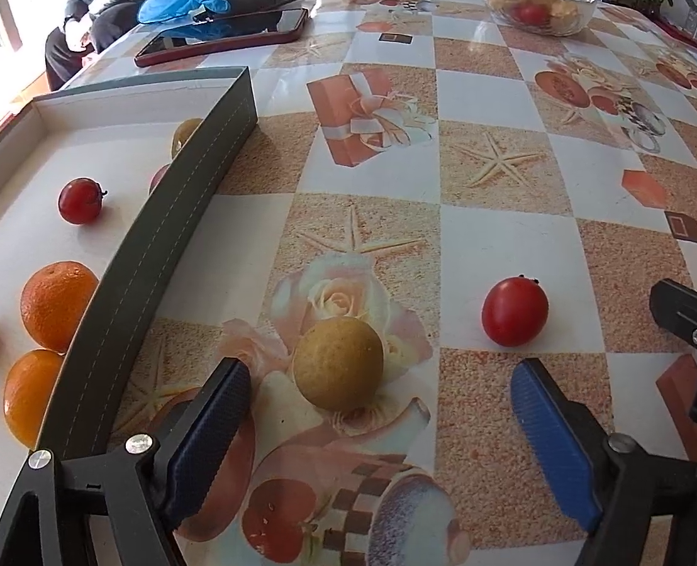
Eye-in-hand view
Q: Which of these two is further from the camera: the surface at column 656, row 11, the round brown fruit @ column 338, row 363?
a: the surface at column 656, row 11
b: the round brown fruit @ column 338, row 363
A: a
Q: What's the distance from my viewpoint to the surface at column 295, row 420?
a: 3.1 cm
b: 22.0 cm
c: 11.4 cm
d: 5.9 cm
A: c
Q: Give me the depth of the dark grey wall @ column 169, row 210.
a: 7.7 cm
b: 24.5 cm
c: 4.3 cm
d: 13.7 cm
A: d
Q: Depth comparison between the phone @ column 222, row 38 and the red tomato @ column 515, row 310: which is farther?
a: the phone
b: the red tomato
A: a
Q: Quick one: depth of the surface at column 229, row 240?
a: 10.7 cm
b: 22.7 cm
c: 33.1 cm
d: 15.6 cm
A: d
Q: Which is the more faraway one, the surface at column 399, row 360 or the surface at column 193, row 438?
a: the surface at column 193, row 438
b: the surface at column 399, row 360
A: b
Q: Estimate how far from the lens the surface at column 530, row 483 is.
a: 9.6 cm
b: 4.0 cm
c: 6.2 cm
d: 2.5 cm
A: a
